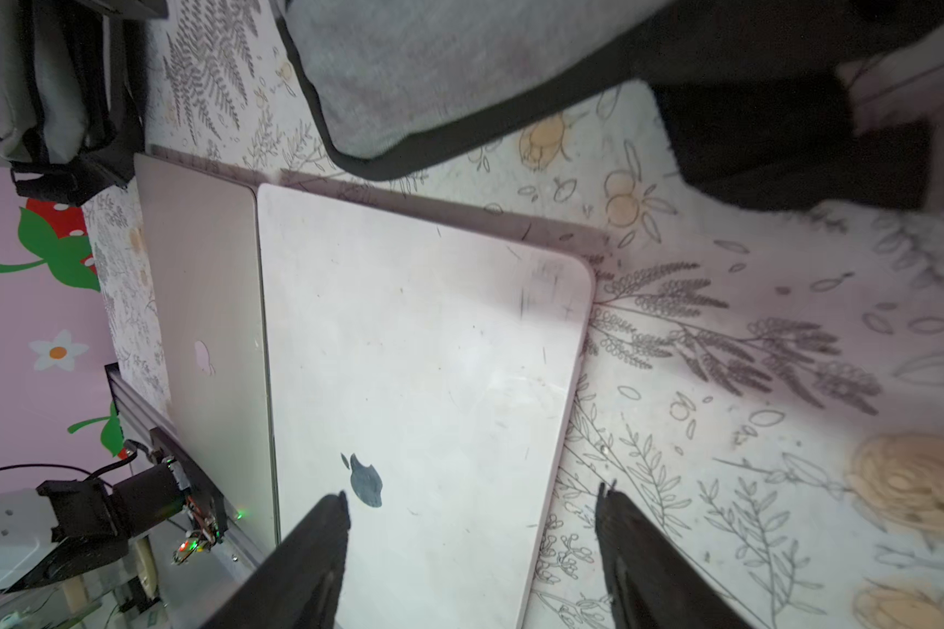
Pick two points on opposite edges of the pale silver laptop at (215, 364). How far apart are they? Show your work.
Physical size: about 30.1 cm
Edge pixels: (194, 170), (230, 502)
Apparent size = sqrt((230 - 194)^2 + (502 - 170)^2) = 334 px
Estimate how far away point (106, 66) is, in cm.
29.9
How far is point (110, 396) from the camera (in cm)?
64.6
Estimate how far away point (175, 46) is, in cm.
27.6
